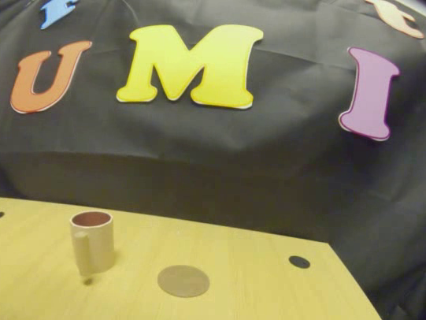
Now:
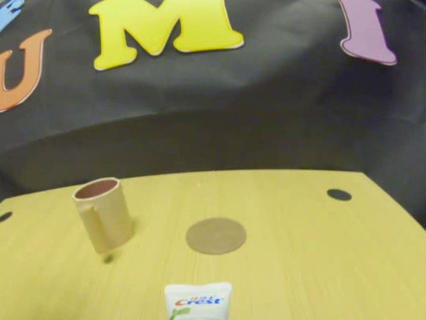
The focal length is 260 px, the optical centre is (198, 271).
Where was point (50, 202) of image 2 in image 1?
[42, 214]
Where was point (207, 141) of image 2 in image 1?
[196, 193]
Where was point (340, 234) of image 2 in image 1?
[290, 296]
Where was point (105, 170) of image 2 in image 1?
[100, 198]
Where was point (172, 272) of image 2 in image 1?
[140, 304]
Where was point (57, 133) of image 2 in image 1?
[67, 152]
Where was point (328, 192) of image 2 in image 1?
[290, 259]
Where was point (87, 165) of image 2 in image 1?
[85, 190]
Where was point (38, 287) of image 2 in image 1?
[19, 292]
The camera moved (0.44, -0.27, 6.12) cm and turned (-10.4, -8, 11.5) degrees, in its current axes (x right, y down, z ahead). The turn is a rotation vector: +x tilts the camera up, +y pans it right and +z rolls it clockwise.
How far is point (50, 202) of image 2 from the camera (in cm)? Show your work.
Match in image 1: (42, 214)
Lens distortion: too large to triangulate
Estimated depth ≈ 59.6 cm
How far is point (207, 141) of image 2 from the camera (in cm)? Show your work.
Match in image 1: (196, 193)
Lens distortion: too large to triangulate
Estimated depth ≈ 55.6 cm
